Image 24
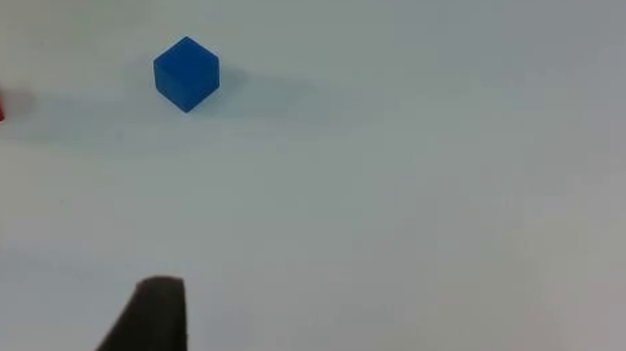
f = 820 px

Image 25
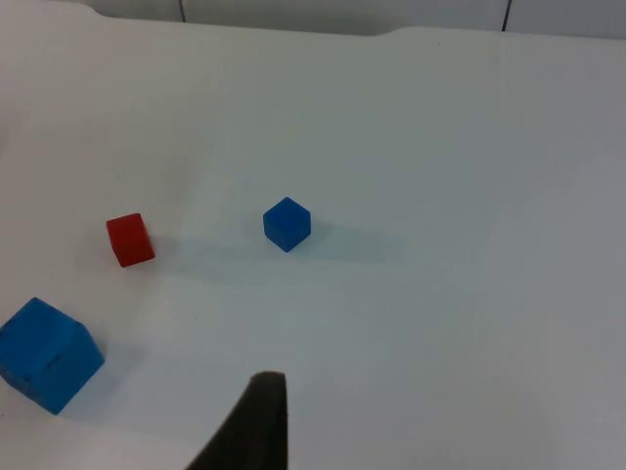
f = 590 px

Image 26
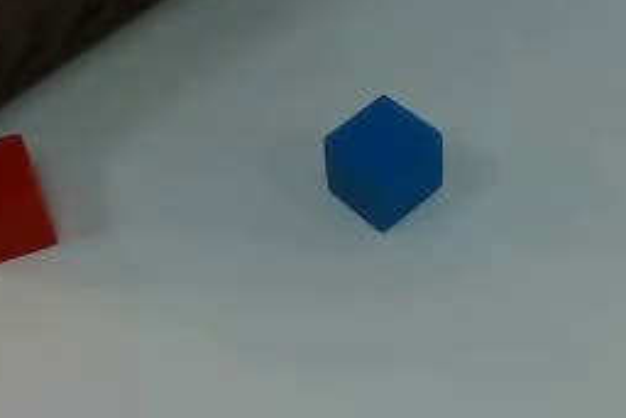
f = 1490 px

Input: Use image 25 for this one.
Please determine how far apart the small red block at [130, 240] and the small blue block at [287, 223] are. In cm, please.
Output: 12.6
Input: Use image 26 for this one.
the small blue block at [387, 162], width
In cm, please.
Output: 4.1
